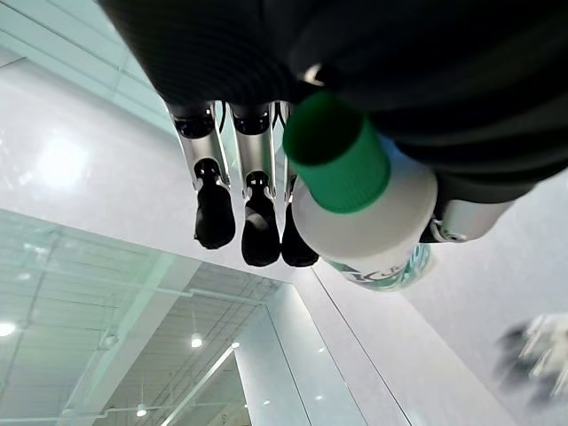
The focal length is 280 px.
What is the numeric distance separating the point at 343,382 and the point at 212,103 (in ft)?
3.679

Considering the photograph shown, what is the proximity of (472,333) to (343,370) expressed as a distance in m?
0.472

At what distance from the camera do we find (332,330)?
3.644 ft

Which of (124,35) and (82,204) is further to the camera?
(82,204)

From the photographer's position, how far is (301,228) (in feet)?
0.315

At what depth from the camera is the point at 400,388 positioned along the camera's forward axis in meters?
0.926

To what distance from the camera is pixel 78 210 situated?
3.011 ft

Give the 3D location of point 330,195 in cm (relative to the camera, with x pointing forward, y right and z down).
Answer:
(7.8, 1.2, -0.9)

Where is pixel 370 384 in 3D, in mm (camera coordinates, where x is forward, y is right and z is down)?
(977, 285, 551)

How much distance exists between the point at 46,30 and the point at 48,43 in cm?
4.2

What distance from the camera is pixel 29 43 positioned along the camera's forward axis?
36.67 inches

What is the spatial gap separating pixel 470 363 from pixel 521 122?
967mm

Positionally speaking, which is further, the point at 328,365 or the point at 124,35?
the point at 328,365

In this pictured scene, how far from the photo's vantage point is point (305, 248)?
0.130m

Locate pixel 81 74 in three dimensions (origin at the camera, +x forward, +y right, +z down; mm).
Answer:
(996, -752, -555)

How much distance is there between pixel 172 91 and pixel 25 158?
1130 mm

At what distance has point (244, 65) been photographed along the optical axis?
7.1 cm

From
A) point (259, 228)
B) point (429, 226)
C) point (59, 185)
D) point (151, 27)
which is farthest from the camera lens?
point (59, 185)

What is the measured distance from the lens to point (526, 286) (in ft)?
2.248

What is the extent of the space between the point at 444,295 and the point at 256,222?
0.878 meters

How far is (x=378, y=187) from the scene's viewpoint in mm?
83

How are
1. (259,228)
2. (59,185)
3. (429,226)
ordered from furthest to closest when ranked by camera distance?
(59,185), (259,228), (429,226)
